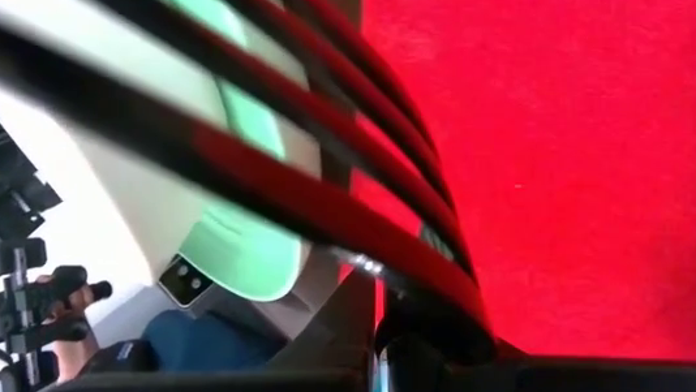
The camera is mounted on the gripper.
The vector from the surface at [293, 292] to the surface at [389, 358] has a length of eighteen centimetres.
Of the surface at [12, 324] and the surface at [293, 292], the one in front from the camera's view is the surface at [293, 292].
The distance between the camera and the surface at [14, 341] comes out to forty-nine centimetres.
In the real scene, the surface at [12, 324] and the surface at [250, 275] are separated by forty-six centimetres, point to point.
